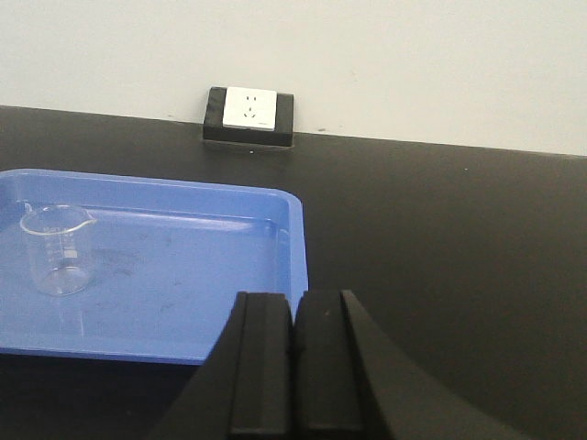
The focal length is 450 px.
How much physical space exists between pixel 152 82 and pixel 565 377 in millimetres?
718

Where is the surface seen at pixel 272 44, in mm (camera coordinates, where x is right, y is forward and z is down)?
(-33, 768, -273)

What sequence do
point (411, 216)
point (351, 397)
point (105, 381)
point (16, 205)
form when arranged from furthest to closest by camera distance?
point (411, 216), point (16, 205), point (105, 381), point (351, 397)

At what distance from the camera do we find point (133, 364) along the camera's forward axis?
12.39 inches

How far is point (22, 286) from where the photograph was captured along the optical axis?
380 mm

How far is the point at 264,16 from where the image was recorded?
749 millimetres

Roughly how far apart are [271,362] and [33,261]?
33.7 centimetres

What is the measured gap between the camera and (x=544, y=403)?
0.323 meters

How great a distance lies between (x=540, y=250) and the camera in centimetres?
52.1

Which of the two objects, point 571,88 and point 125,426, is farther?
point 571,88

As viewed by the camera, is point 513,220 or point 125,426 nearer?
point 125,426

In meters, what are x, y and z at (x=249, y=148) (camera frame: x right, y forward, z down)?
(-0.069, 0.725, -0.092)

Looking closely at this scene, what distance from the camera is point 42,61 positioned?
774 mm

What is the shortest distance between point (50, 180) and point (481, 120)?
27.59 inches

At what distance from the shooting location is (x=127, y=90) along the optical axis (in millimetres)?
796

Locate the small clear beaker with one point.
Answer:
[58, 248]

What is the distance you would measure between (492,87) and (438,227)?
391mm

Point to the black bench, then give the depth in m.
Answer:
(440, 237), 0.522 m

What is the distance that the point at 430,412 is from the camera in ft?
0.221

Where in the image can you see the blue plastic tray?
(229, 275)
